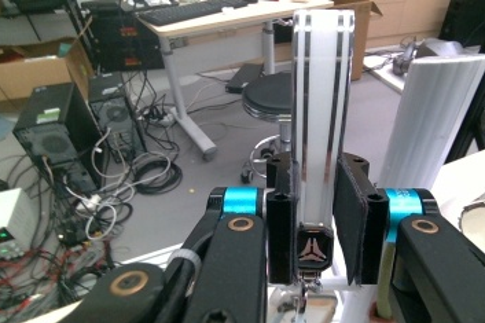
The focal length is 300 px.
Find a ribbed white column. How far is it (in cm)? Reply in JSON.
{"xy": [436, 116], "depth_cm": 9.0}
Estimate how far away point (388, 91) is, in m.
2.094
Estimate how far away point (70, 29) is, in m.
2.239
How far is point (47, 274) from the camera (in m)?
1.006
